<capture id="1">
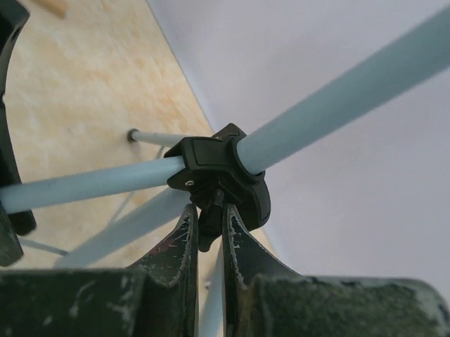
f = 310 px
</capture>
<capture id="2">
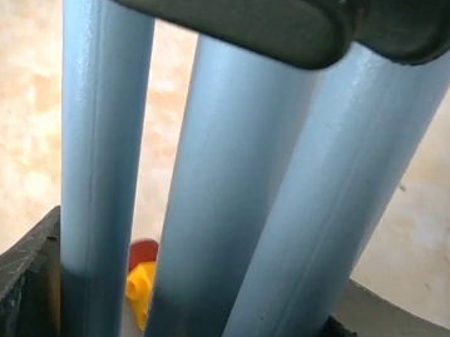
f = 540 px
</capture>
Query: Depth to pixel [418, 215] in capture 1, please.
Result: Depth: 0.488 m.
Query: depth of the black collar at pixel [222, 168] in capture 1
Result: The camera is 0.141 m from the black collar at pixel [222, 168] in capture 1.
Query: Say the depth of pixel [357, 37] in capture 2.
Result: Roughly 0.052 m from the viewpoint.
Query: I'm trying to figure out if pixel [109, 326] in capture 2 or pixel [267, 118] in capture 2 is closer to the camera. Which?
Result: Pixel [267, 118] in capture 2, I think.
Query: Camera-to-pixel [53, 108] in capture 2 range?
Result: Roughly 0.343 m.
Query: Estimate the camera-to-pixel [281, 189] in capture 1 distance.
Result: Approximately 0.606 m.
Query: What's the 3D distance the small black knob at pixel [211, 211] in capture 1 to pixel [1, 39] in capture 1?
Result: Around 0.102 m.
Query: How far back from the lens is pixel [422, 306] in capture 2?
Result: Depth: 0.201 m.
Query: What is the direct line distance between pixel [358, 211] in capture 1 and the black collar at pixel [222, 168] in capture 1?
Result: About 0.468 m.
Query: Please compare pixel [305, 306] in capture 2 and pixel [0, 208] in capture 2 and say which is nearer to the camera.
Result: It looks like pixel [305, 306] in capture 2 is nearer.
